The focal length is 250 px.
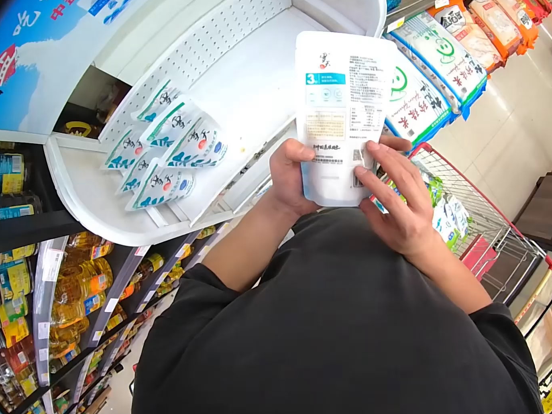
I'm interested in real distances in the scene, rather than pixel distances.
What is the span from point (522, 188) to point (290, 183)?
228.7 centimetres

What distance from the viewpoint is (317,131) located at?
25.7 cm

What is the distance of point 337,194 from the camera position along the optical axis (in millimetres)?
274

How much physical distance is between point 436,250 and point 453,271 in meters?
0.05

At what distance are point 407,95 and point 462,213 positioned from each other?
61.2 centimetres

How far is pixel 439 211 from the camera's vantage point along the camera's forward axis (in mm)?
901

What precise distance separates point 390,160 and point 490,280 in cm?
99.4

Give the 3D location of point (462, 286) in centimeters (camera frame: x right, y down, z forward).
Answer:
(28.9, 12.3, 29.1)

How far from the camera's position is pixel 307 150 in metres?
0.27

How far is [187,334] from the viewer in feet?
0.74

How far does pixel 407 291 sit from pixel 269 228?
0.655ft

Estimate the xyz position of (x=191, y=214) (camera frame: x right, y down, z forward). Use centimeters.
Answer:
(-20.9, 1.5, 58.1)

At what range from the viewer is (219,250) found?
365mm

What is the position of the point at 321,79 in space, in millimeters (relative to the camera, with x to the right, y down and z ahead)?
(44, -138, 237)

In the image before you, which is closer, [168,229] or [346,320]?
[346,320]

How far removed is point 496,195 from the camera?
1339mm

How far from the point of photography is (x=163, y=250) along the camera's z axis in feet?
3.45

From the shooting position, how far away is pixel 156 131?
40.5cm

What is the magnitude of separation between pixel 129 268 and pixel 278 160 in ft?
2.26
